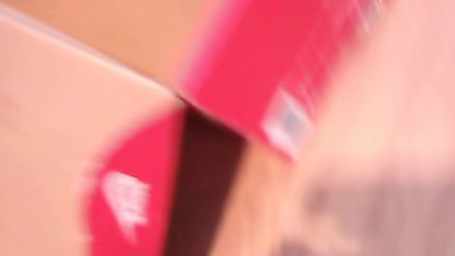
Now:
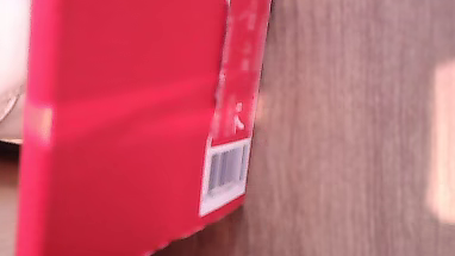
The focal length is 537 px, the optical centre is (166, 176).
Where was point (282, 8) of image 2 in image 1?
[364, 41]
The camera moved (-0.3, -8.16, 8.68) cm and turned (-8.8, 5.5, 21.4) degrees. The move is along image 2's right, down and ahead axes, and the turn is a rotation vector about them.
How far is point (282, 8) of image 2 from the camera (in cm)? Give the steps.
Same point in image 1: (364, 41)
Lens distortion: small
With the camera's turn undone = (364, 41) rotated by (8.8, -5.5, -21.4) degrees = (239, -102)
Parallax in y = -102 - 8 = -110 px
Pixels from centre = -102 - 176 = -278 px
Depth = (focal length · move down - pixels from centre · move ahead) / parallax = (537 · (-8.16) - (-278) · 8.68) / (-110) = (-4381.92 - (-2413.04)) / (-110) = -1968.88 / (-110) = 17.9 cm
